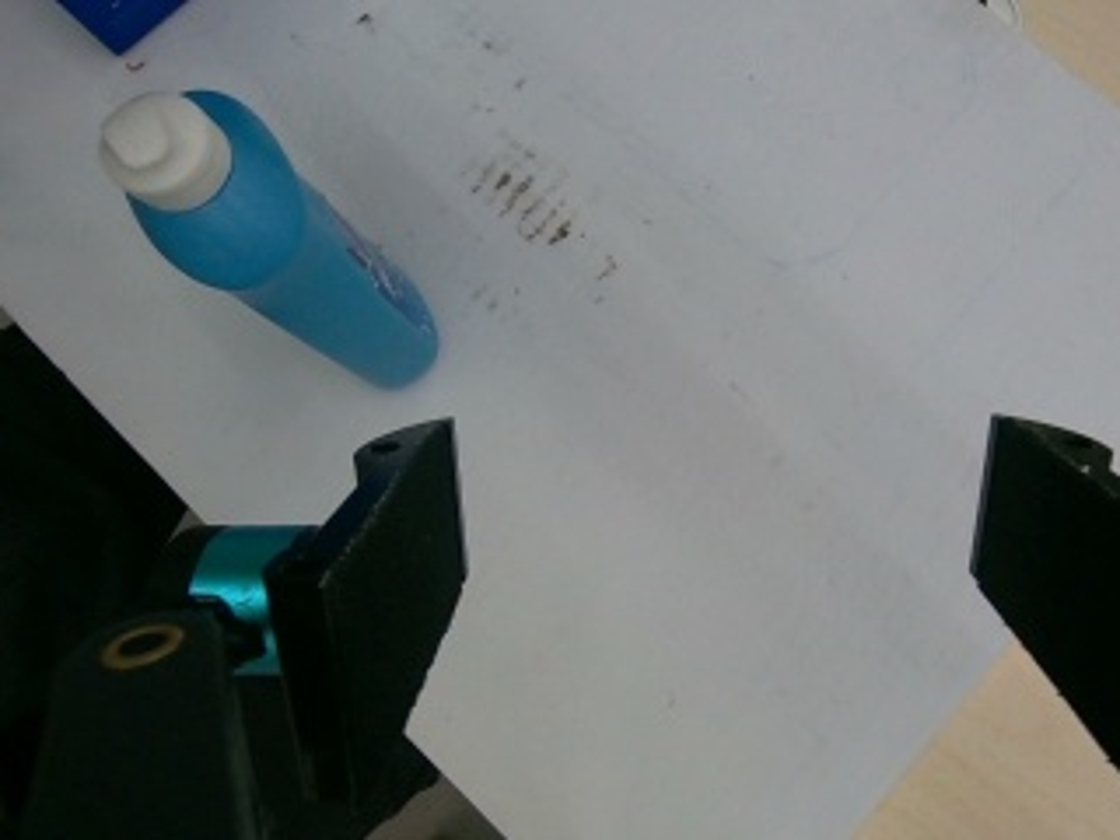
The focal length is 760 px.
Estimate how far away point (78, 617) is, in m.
0.40
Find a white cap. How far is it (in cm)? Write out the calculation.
Pixel: (162, 148)
Endpoints: (126, 192), (205, 113)
Span in the image = √((205 - 126)² + (192 - 113)²) = 112 px
Actual span ≈ 3.3 cm
Distance = focal length × actual span / span in the image = 760 × 3.3 / 112 = 22.4 cm
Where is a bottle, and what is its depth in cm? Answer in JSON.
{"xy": [239, 222], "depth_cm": 24.0}
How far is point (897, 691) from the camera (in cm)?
37.0
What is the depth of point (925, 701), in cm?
36.9
